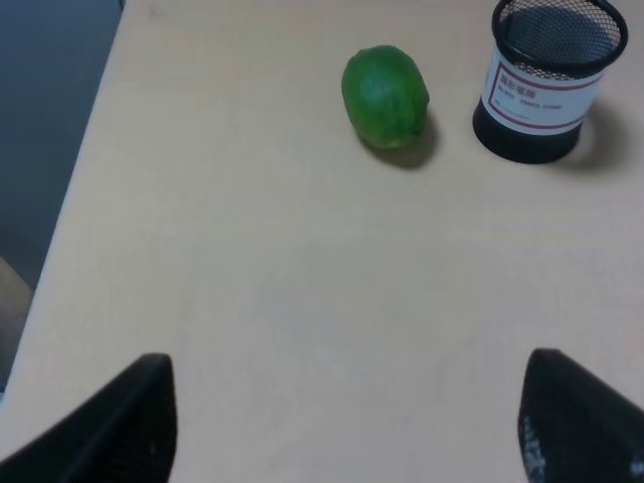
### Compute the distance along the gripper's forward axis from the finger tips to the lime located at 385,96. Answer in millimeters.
The lime located at 385,96 is 310 mm ahead.

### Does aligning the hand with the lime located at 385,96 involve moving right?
yes

